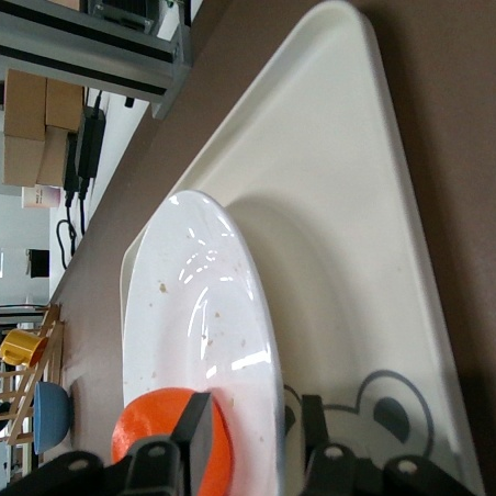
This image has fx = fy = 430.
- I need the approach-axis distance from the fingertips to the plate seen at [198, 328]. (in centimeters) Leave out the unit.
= 11.4
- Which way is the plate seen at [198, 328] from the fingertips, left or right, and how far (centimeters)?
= left 4.5
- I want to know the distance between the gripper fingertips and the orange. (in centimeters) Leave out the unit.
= 8.4
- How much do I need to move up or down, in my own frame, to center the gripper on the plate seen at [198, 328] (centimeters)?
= up 0.5
